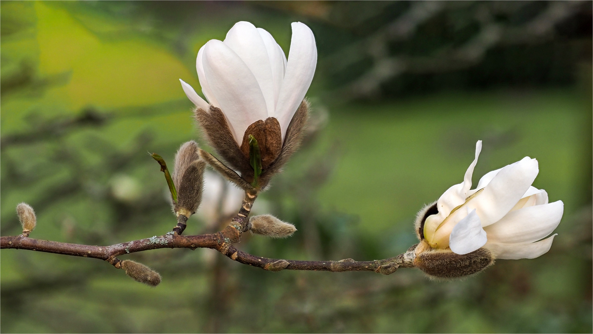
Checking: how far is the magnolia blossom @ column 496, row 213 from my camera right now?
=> around 259 millimetres
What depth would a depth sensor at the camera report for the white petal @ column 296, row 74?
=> around 268 millimetres
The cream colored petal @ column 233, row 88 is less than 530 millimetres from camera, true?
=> yes
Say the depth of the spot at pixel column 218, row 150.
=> around 276 millimetres
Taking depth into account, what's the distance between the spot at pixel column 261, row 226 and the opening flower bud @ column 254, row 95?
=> around 52 millimetres
